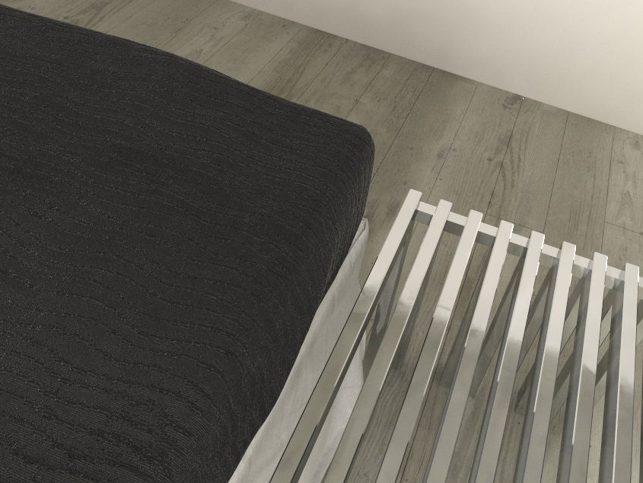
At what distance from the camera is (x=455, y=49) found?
281cm

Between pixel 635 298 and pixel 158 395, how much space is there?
0.94 meters

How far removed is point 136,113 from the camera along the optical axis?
1.14 metres

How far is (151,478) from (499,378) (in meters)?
0.61

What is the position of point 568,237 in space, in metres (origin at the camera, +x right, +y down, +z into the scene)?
(0.85, -0.01, 2.20)

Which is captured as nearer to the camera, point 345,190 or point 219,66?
point 345,190

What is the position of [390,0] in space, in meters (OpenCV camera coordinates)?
(0.29, -1.02, 2.78)

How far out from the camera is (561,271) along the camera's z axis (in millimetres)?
1299

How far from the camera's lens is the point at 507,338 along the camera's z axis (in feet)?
3.84

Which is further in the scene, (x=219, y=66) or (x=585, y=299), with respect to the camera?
(x=219, y=66)

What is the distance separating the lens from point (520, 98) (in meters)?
2.80

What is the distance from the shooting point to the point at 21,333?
2.72 feet

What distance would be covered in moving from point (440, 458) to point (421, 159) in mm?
1570

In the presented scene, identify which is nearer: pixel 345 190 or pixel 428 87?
pixel 345 190

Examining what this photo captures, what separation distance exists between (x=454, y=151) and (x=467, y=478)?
51.0 inches

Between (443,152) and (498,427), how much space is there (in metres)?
1.57

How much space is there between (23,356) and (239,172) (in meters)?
0.41

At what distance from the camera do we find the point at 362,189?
1182mm

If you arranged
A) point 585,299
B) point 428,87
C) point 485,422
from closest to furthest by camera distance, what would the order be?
1. point 485,422
2. point 585,299
3. point 428,87

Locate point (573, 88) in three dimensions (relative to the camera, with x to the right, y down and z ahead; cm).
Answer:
(107, -65, 271)

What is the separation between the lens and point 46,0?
2903 mm

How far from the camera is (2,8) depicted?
4.36 feet

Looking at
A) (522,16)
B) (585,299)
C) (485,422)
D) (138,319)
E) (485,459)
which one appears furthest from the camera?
(522,16)
